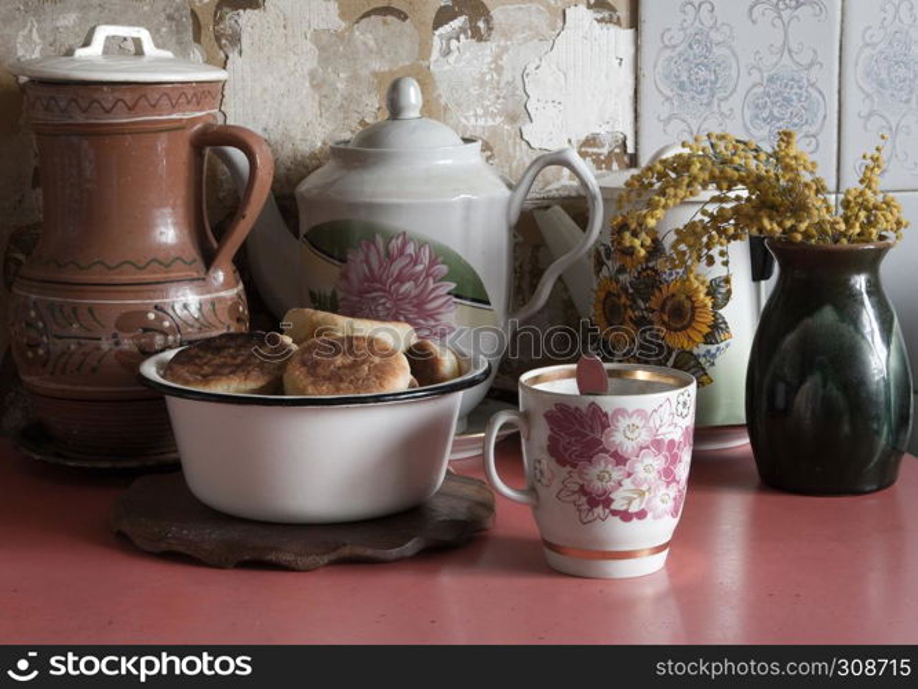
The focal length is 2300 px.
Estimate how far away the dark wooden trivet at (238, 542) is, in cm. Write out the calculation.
Opposite edges: (113, 521), (493, 521)
True span ≈ 20.4 cm
Span in pixels = 493 - 113 = 380 px
Distance = focal length · true span / span in pixels = 2300 · 20.4 / 380 = 123.5 cm
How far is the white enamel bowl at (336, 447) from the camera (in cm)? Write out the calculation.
Opposite edges: (140, 371), (488, 379)
True span ≈ 18.6 cm
Span in pixels = √((488 - 140)² + (379 - 371)²) = 348 px
Distance = focal length · true span / span in pixels = 2300 · 18.6 / 348 = 122.9 cm
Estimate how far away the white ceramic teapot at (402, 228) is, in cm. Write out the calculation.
Opposite edges: (270, 196), (534, 314)
True span ≈ 17.4 cm
Span in pixels = √((534 - 270)² + (314 - 196)²) = 289 px
Distance = focal length · true span / span in pixels = 2300 · 17.4 / 289 = 138.5 cm
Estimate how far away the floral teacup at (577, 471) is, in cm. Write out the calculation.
Opposite edges: (605, 363), (605, 578)
True span ≈ 11.1 cm
Span in pixels = 578 - 363 = 215 px
Distance = focal length · true span / span in pixels = 2300 · 11.1 / 215 = 118.7 cm
